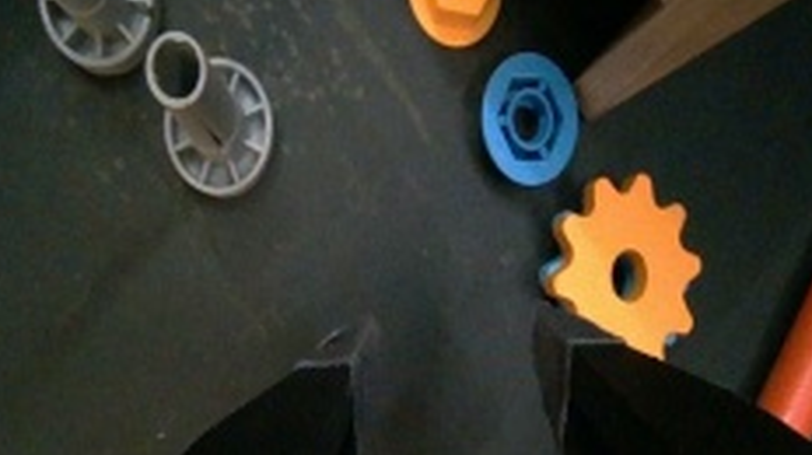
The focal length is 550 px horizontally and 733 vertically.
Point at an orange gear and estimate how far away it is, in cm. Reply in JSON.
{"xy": [624, 267], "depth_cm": 19.1}
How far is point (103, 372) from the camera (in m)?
0.168
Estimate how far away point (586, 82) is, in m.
0.183
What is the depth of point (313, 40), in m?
0.180
